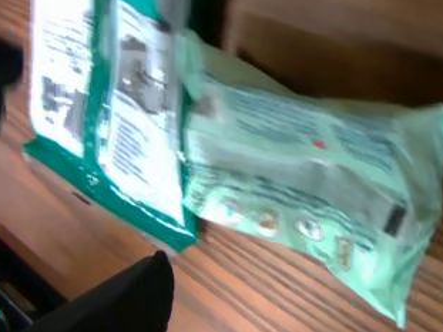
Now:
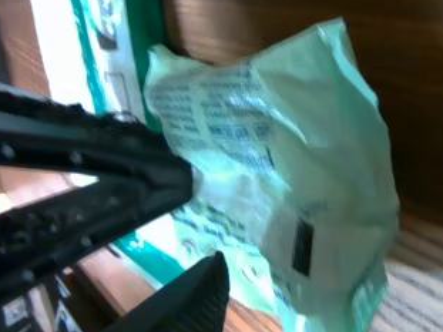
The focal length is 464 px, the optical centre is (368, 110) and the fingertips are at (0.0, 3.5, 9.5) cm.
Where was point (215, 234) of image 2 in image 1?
[270, 197]
